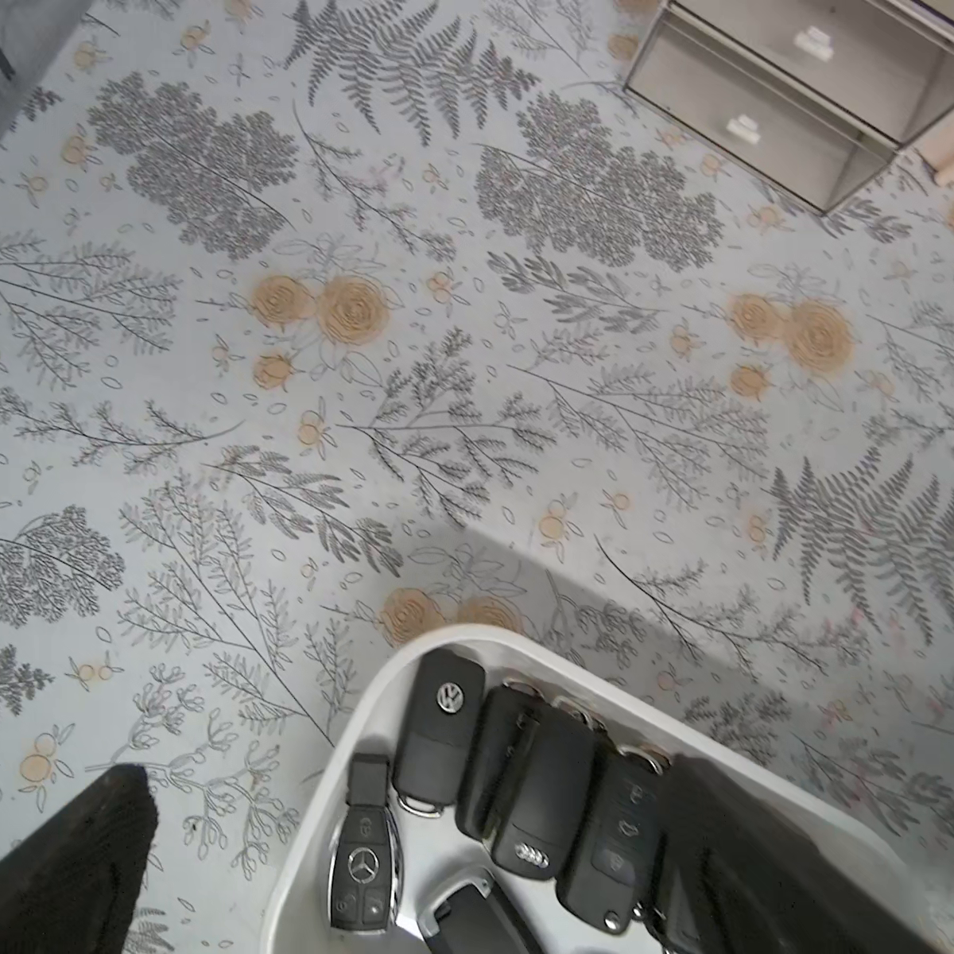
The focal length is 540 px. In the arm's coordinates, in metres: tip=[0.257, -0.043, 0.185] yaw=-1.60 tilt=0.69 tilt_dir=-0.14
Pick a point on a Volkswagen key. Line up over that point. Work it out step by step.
Volkswagen key: at (450, 696)
Spot straight below the gripper: (366, 669)
Gap right in the image ≈ 0.039 m
Gap up in the image ≈ -0.010 m
Image right, in the arm's axes = (cos(yaw), sin(yaw)) = (cos(-1.60), sin(-1.60)) = (-0.029, -1.000)
Image up, in the arm's axes = (-sin(yaw), cos(yaw)) = (1.000, -0.029)
Move = gap right · image right + gap up · image up = 0.039 · (-0.029, -1.000) + (-0.010) · (1.000, -0.029) = (-0.011, -0.039) m
Goal = tip + move = (0.257, -0.043) + (-0.011, -0.039) = (0.246, -0.082) m
Distance to move = √((-0.011)² + (-0.039)²) = 0.041 m
Lined up to begin with (within 0.02 m)? 0.041 ≥ 0.02, so no
